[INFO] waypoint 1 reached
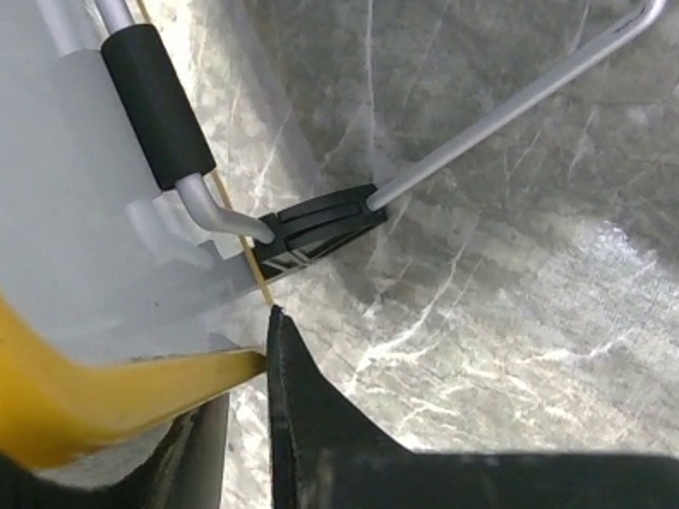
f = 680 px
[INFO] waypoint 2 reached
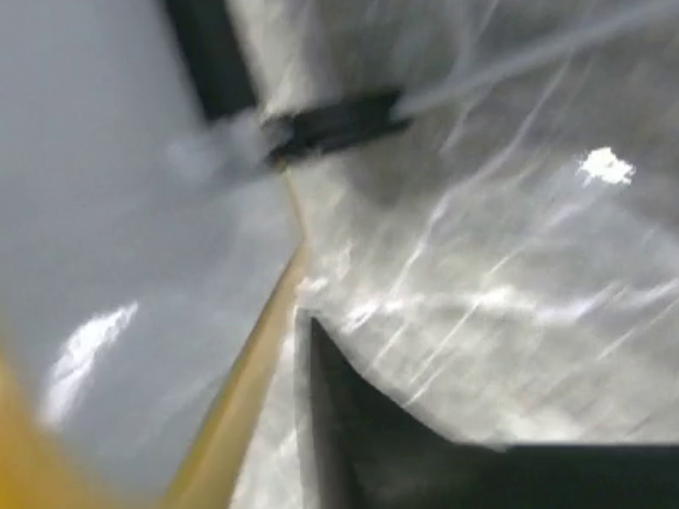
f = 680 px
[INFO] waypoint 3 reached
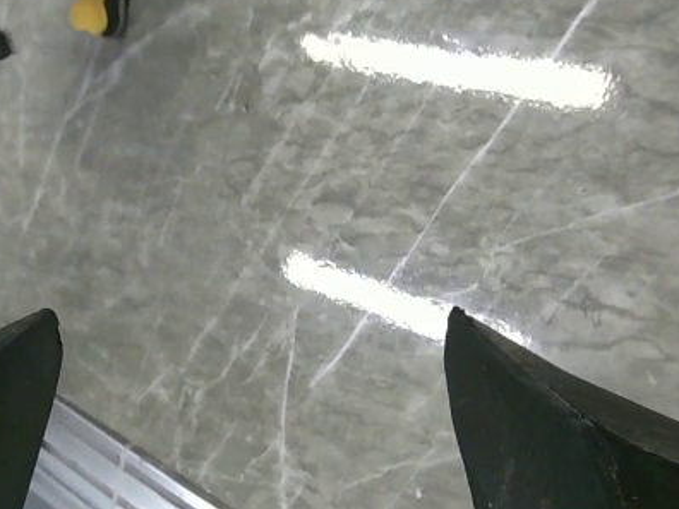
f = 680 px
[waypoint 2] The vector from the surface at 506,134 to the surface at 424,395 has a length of 10.2 cm.
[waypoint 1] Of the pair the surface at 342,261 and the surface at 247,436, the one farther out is the surface at 342,261.
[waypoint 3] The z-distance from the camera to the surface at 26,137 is 52.6 cm.
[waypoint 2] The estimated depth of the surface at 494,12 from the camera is 17.5 cm.
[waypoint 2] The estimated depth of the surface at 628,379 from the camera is 18.1 cm.
